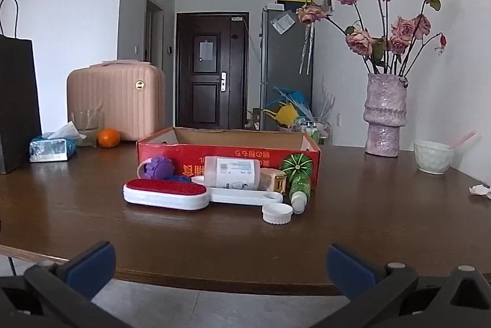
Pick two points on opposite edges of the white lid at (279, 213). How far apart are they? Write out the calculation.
True span ≈ 3.9 cm
Edge pixels: (262, 213), (292, 213)
Span in the image = 292 − 262 = 30 px
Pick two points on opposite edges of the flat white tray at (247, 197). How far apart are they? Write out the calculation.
True span ≈ 10.4 cm
Edge pixels: (210, 194), (282, 200)
Span in the image = √((282 − 210)² + (200 − 194)²) = 72 px
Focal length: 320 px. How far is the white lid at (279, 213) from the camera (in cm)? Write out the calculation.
Distance from the camera = focal length × true span ÷ span in the image = 320 × 3.9 ÷ 30 = 41.6 cm
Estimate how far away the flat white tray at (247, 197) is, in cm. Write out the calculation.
Distance from the camera = focal length × true span ÷ span in the image = 320 × 10.4 ÷ 72 = 46.2 cm
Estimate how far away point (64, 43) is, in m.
2.95
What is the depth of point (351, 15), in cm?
182.5
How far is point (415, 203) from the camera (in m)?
0.48
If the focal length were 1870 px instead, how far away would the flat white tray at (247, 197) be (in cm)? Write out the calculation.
Distance from the camera = focal length × true span ÷ span in the image = 1870 × 10.4 ÷ 72 = 270.1 cm
